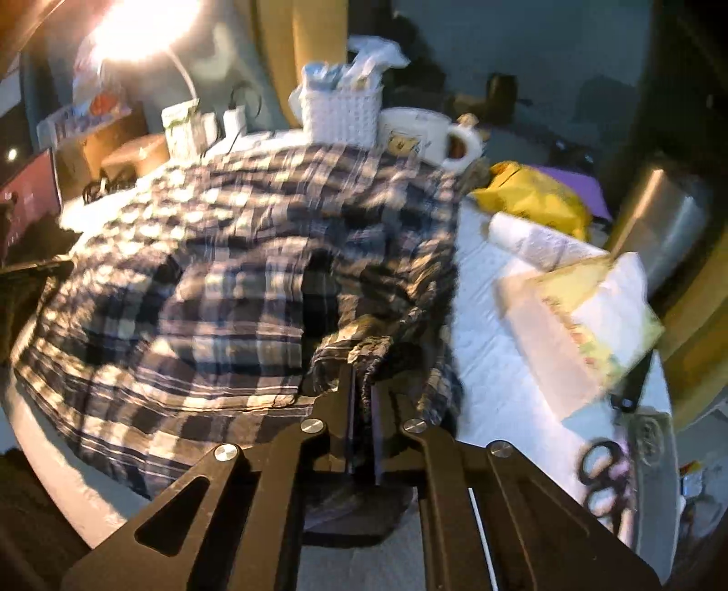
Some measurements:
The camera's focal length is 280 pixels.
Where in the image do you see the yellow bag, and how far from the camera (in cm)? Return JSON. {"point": [537, 196], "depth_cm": 23}
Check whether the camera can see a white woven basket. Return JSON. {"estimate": true}
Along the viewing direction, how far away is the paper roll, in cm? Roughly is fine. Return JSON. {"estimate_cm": 22}
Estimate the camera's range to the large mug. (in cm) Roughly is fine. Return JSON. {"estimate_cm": 31}
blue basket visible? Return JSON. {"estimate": false}
